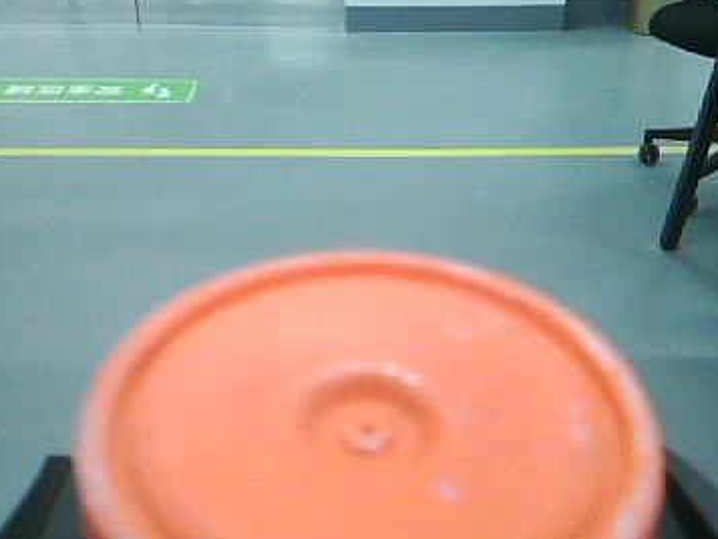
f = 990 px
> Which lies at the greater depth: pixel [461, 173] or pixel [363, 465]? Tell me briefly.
Pixel [461, 173] is the farther one.
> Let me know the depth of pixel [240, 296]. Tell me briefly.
0.3 ft.
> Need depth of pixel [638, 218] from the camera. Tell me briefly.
8.7 ft from the camera.
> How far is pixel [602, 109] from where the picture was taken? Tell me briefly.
About 11.3 ft.
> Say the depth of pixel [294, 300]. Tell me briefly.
Maybe 0.3 ft.
